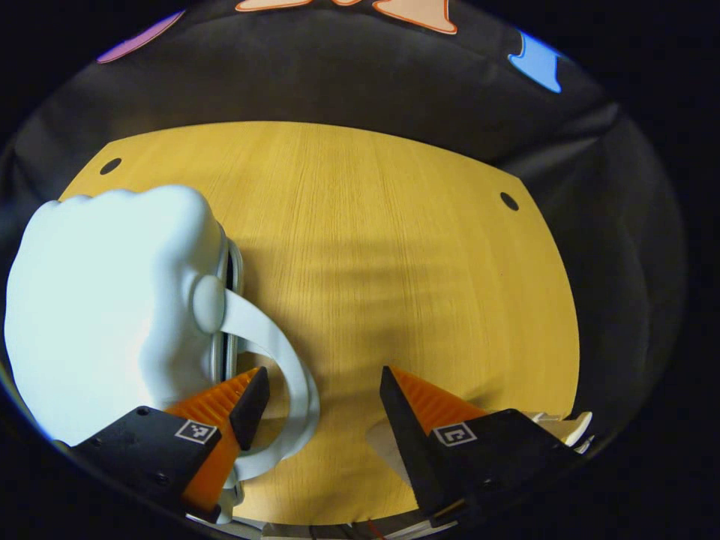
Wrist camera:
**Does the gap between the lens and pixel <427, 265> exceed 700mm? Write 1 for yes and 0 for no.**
0

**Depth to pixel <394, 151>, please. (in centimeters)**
about 39.9cm

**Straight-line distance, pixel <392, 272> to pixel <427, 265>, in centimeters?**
about 5.4cm

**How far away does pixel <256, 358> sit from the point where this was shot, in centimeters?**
about 18.7cm

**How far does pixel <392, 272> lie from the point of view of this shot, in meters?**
about 0.284m

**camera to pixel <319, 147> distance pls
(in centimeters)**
about 35.5cm

